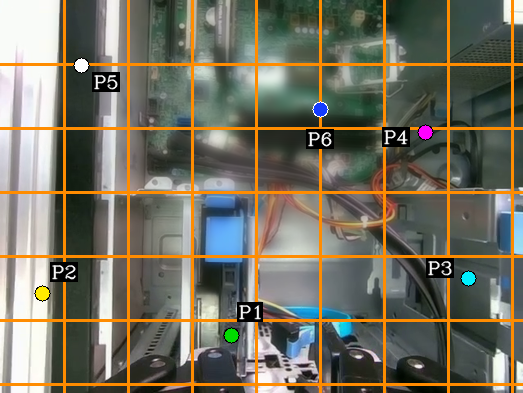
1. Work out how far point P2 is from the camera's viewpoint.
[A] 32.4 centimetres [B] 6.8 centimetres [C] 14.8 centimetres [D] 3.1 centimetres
A
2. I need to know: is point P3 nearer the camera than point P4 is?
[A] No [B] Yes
B
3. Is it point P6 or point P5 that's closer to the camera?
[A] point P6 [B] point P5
B
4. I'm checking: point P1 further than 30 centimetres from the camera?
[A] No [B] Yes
A
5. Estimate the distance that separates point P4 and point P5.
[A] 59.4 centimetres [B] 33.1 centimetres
B
